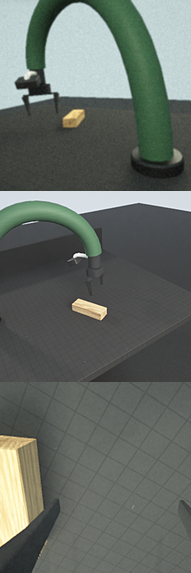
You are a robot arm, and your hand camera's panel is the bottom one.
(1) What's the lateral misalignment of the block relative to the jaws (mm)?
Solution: 92 left
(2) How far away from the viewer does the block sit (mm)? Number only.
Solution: 130
